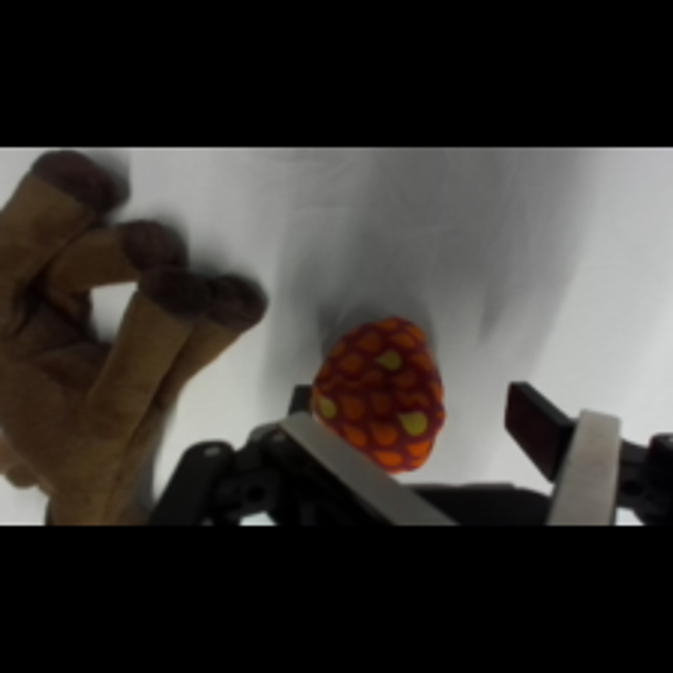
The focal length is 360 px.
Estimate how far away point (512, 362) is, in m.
0.21
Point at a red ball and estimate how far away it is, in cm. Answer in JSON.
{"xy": [380, 395], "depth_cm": 16.0}
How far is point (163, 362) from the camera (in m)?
0.16
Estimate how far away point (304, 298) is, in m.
0.19
